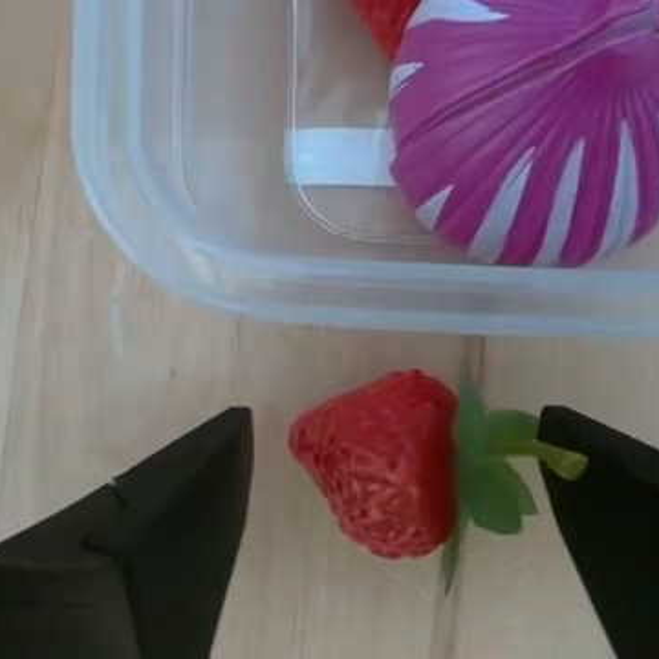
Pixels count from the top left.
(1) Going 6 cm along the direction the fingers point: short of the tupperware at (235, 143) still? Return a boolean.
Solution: false
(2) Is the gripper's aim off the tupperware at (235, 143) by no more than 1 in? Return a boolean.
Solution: false
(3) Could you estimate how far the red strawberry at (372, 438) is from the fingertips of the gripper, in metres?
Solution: 0.013
